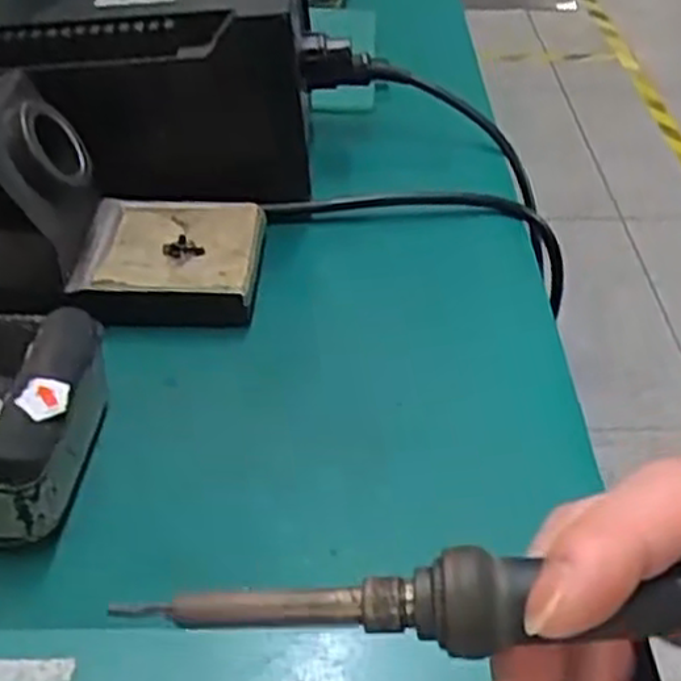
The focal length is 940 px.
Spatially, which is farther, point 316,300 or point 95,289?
point 316,300

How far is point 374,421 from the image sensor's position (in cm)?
32.0

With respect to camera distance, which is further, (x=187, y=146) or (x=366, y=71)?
(x=366, y=71)

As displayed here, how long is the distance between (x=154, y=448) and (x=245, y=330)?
6.9 centimetres

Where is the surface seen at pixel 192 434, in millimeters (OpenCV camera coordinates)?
(-49, 31, 312)

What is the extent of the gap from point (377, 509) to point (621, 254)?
1558 millimetres

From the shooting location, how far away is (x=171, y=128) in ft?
1.292

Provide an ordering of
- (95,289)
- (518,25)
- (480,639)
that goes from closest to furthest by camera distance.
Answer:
(480,639) < (95,289) < (518,25)

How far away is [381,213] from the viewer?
1.380ft

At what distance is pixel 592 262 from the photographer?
5.636 feet

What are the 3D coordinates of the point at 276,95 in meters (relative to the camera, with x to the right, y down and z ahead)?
(-0.026, -0.102, 0.393)

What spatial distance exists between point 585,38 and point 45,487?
2.477m

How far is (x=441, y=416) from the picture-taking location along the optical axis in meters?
0.313

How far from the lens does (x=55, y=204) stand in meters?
0.350

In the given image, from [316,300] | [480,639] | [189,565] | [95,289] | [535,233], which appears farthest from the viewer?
[535,233]

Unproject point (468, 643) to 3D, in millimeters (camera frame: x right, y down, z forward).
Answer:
(27, 63, 194)

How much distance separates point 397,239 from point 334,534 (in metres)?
0.172

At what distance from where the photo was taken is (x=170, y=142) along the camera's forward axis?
0.396 meters

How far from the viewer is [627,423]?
4.623 ft

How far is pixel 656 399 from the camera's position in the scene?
1.423m

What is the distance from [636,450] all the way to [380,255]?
108.0 centimetres

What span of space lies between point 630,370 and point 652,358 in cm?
4.7
